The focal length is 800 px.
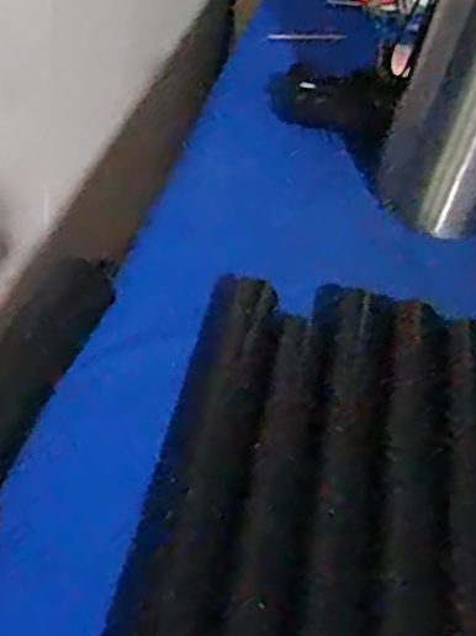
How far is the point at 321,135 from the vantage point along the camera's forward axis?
51.0 cm

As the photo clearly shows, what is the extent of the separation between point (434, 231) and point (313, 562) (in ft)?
0.725

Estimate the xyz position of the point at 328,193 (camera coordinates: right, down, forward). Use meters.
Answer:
(0.058, -0.081, 0.514)

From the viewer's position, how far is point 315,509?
1.033ft

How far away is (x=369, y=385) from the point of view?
0.345m

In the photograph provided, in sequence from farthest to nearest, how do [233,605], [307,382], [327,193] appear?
1. [327,193]
2. [307,382]
3. [233,605]

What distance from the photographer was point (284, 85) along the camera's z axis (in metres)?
0.536

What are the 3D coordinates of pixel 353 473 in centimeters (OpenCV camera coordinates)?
(4.4, 5.9, 32.3)

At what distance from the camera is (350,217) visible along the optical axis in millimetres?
507

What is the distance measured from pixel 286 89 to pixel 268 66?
1.11 inches

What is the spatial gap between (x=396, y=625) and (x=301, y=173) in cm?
30.5

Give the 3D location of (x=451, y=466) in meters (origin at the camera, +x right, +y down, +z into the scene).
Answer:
(0.083, 0.056, 0.326)

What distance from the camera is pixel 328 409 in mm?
338

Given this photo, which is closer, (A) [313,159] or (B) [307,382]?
(B) [307,382]

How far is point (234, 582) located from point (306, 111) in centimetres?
32.9

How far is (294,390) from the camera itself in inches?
13.51

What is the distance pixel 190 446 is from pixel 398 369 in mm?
96

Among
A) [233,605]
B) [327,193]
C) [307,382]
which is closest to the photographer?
[233,605]

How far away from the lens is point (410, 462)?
326 mm

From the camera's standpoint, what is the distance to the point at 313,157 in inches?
20.29

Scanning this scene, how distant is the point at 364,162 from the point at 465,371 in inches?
6.90

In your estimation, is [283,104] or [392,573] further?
[283,104]

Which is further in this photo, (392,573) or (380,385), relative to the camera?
(380,385)
